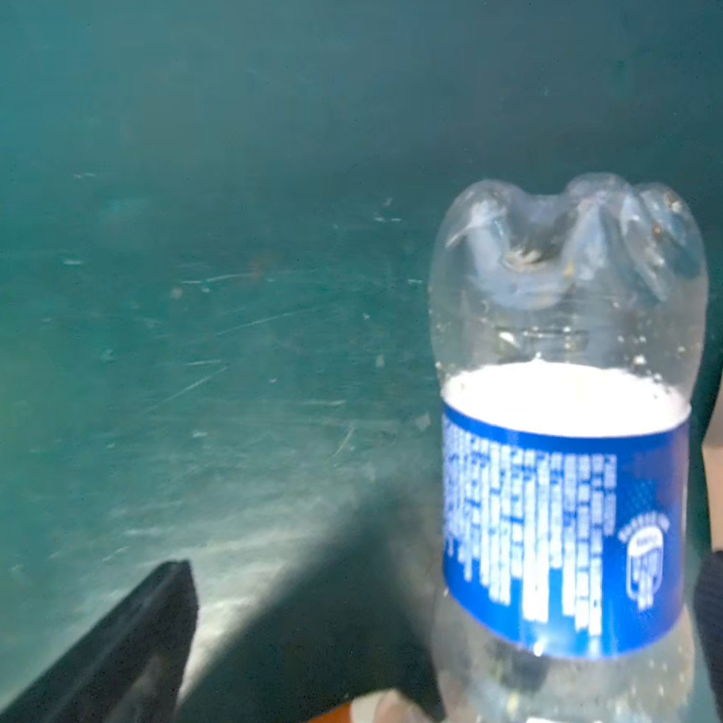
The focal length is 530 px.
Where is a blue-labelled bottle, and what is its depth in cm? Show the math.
Position in the image: (569, 284)
Opposite edges: (444, 485), (686, 485)
Span in pixels = 686 − 444 = 242 px
True span ≈ 5.0 cm
Depth = focal length × true span / span in pixels = 530 × 5.0 / 242 = 11.0 cm
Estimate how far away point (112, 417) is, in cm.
15.4
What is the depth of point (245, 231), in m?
0.153
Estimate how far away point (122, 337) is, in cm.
15.3
